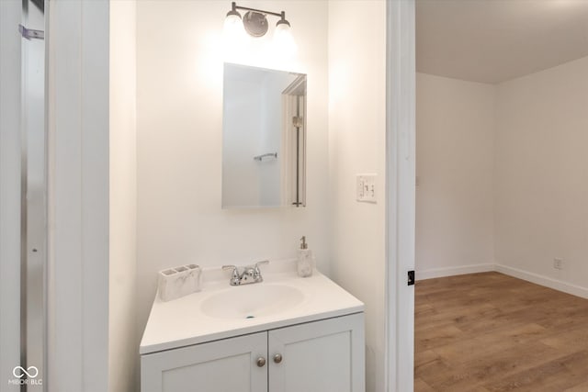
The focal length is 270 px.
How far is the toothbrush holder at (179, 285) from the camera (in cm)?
115.5
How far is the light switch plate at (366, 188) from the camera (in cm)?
117.7
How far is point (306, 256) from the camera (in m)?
1.38
